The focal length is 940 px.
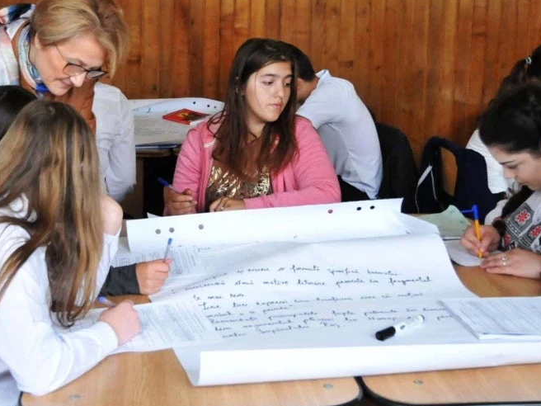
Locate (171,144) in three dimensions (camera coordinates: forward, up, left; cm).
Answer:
(372, 23, 39)

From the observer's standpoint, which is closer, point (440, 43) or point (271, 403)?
point (271, 403)

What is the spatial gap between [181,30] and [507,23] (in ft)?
5.47

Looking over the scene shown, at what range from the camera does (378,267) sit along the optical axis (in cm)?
208

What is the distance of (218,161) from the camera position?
2864 mm

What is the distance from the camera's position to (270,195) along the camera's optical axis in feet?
8.99

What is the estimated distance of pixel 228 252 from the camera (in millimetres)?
2192

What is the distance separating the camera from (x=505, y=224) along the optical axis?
239cm

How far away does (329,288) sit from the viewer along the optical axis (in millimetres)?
1979

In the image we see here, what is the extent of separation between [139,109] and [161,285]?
2.40 meters

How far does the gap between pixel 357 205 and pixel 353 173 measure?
1.33m

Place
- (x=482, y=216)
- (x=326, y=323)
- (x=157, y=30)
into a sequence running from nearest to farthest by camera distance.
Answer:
1. (x=326, y=323)
2. (x=482, y=216)
3. (x=157, y=30)

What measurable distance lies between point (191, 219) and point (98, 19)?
1.75 ft

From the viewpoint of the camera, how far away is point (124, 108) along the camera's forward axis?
3.33 meters

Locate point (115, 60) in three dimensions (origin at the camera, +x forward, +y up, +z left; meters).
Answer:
(2.35, 0.35, 0.39)

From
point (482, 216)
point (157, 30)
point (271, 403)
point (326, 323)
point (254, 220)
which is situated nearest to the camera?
point (271, 403)

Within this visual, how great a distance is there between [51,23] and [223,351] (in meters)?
1.08

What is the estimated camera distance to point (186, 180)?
9.42 ft

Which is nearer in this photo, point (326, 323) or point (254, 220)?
point (326, 323)

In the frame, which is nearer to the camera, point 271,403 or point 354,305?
point 271,403

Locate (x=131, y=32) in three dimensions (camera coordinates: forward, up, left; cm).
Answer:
(454, 82, 67)

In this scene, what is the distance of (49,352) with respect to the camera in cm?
155

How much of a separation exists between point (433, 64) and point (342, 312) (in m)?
3.17
